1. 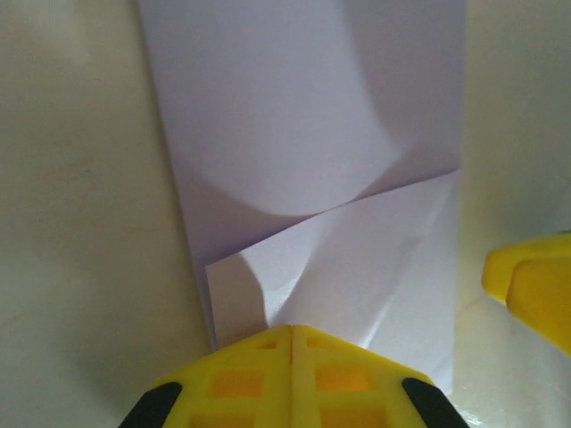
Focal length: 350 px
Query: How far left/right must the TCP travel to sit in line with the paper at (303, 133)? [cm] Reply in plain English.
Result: Lining my fingers up with the paper at (303, 133) takes a sideways move of 0.3 centimetres right.
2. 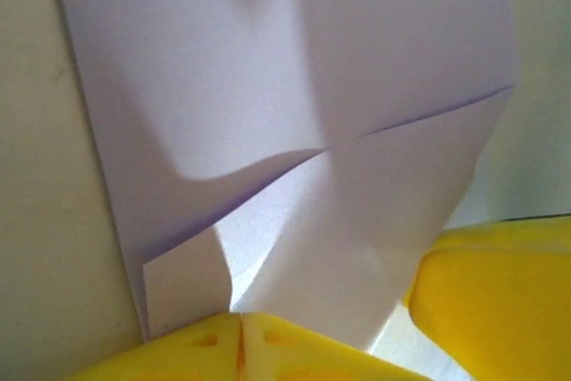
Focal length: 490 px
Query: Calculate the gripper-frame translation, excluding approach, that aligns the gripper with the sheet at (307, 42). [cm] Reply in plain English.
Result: The planar move that aligns the end effector with the sheet at (307, 42) is 1.1 centimetres right and 5.2 centimetres up.
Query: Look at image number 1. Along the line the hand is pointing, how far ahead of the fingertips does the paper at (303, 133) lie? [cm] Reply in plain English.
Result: The forward offset of the paper at (303, 133) from the gripper's fingertips along the gripper's pointing direction is 2.5 centimetres.
